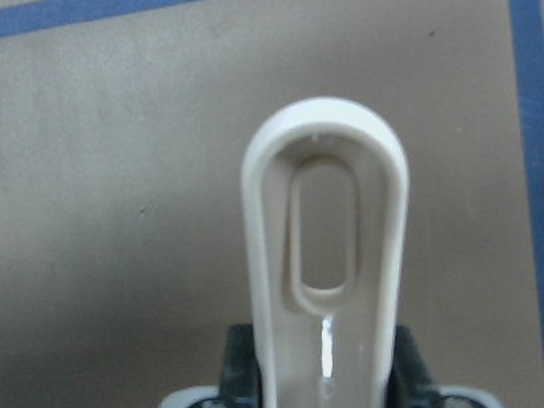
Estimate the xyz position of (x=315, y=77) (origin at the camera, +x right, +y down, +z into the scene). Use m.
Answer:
(0.015, -0.043, 0.210)

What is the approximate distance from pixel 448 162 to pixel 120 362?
5.57 inches

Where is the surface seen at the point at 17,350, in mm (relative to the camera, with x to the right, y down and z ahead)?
(-99, 57, 243)

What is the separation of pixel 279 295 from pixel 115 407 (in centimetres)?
12.6

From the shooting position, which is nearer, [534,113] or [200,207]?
[534,113]

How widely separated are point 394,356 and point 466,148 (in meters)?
0.094

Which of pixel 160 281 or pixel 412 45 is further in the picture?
pixel 160 281

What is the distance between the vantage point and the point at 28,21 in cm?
22.3

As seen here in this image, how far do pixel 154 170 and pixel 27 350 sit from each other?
89 millimetres

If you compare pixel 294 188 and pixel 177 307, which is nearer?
pixel 294 188

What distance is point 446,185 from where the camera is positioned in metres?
0.208

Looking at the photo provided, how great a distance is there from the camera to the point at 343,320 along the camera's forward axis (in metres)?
0.155

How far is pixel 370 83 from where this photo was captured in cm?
20.7

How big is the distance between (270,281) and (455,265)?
0.309ft

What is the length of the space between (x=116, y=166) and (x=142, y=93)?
28mm

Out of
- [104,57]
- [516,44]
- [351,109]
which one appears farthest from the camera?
[104,57]

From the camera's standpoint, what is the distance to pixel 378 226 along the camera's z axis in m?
0.147

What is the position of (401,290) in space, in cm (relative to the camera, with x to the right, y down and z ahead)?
(4.5, 3.0, 21.7)

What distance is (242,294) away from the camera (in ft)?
0.740

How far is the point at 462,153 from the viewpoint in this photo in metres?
0.206

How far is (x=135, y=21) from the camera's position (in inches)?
8.53

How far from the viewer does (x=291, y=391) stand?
6.15 inches

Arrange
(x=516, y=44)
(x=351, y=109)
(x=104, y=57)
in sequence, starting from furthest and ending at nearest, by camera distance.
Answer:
1. (x=104, y=57)
2. (x=516, y=44)
3. (x=351, y=109)
